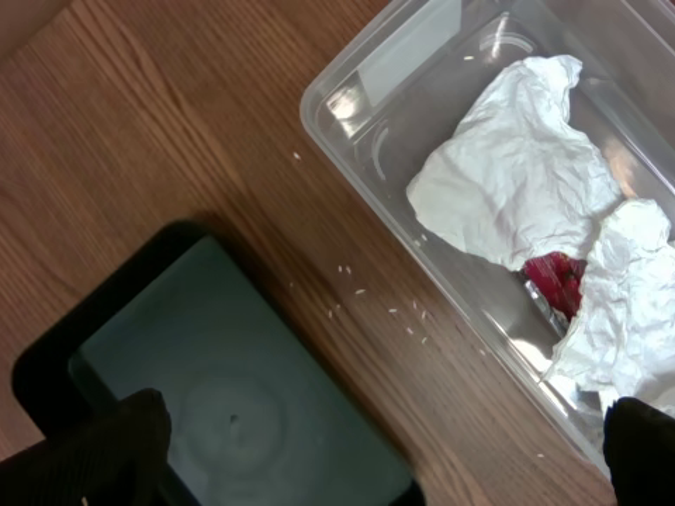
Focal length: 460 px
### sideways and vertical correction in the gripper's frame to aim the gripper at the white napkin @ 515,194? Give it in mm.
right: 84 / down: 26

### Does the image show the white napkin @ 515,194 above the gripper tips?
yes

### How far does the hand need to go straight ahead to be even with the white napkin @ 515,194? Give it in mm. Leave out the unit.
221

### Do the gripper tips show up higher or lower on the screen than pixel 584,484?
higher

